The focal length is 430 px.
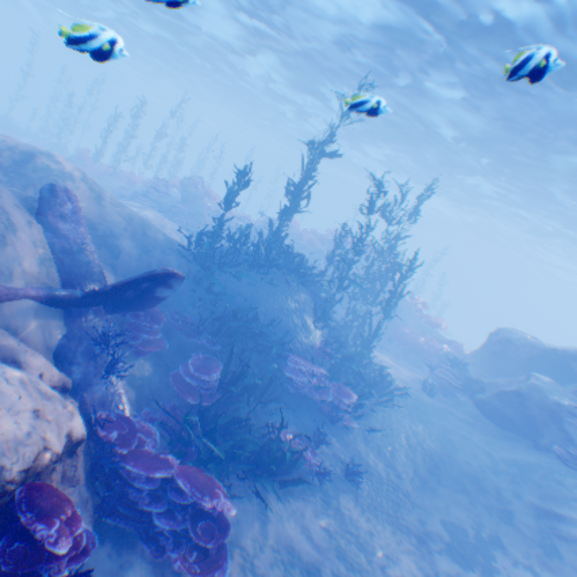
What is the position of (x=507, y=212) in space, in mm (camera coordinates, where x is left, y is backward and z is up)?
(-19519, -40236, 7111)

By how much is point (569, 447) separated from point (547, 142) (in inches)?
603

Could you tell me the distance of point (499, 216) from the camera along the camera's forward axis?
4339 centimetres

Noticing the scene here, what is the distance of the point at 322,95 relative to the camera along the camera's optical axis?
29609mm

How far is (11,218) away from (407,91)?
70.5 feet

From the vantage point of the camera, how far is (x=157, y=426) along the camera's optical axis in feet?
28.0

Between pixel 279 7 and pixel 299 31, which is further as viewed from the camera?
pixel 299 31

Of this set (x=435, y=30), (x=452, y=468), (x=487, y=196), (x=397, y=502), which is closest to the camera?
(x=397, y=502)

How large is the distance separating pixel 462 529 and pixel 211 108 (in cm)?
5709

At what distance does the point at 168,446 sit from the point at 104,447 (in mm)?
1801

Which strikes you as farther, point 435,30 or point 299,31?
point 299,31

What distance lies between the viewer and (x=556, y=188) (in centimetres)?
2803

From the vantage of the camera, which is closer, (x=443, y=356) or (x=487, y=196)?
(x=443, y=356)

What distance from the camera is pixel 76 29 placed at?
4.12 m

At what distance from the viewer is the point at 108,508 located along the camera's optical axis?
20.6 feet

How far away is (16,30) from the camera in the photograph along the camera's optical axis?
67737mm

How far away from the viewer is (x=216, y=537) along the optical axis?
6.51 meters

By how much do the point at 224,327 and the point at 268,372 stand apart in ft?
5.97

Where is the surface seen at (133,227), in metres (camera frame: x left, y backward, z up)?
(4.28, -11.38, 1.70)

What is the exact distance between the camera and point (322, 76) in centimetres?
2585

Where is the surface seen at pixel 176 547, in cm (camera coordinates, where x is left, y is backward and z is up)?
(162, -652, -359)

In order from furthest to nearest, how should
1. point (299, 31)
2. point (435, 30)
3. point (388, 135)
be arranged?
point (388, 135), point (299, 31), point (435, 30)

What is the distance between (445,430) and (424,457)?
6.76ft
